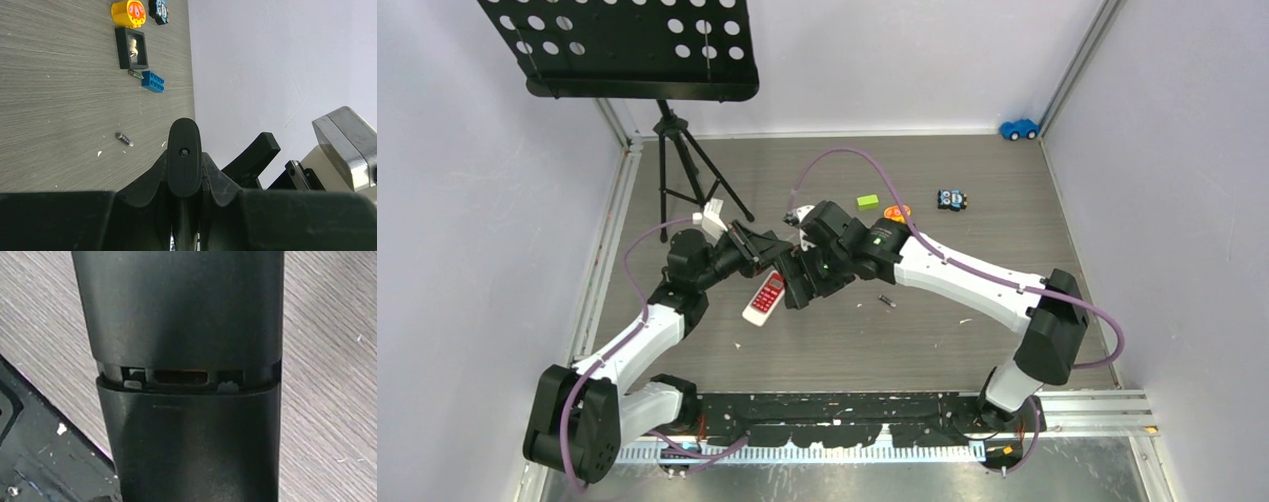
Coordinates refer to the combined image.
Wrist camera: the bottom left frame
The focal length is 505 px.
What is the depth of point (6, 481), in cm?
39.1
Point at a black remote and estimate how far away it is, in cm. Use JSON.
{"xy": [188, 344], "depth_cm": 9.4}
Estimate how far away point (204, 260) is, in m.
0.085
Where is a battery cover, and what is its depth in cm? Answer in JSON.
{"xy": [194, 485], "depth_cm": 11.4}
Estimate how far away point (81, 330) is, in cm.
32.7
